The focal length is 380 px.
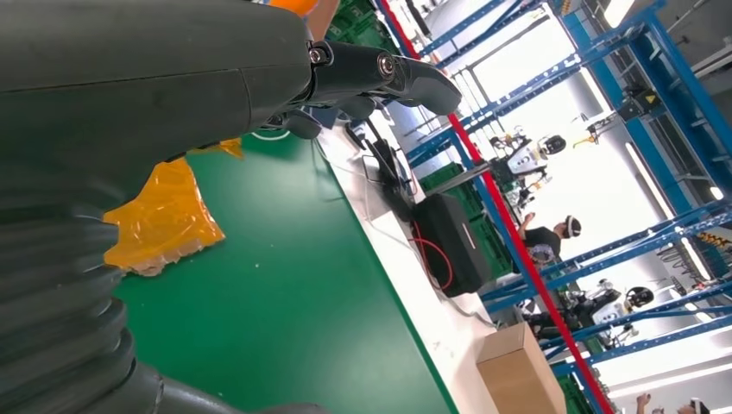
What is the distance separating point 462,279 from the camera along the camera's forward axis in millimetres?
842

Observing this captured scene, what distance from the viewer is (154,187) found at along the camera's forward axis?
32.2 centimetres

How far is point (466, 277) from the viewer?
2.763 feet
